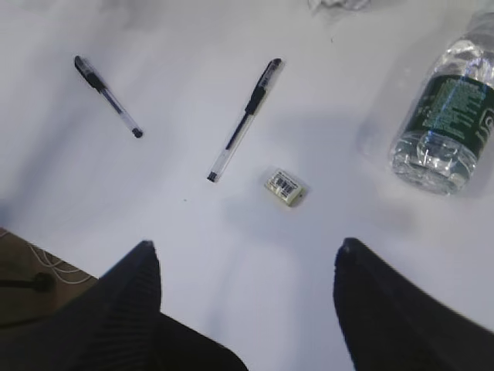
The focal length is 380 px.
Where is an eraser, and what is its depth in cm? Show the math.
Pixel: (285, 186)
Edges: (271, 175), (297, 197)
Size in the image = √((297 − 271)² + (197 − 175)²) = 34 px
Actual size ≈ 3.3 cm
Depth = focal length × actual size ÷ size in the image = 380 × 3.3 ÷ 34 = 36.9 cm
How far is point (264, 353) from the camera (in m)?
0.328
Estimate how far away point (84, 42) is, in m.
0.504
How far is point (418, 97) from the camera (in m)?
0.365
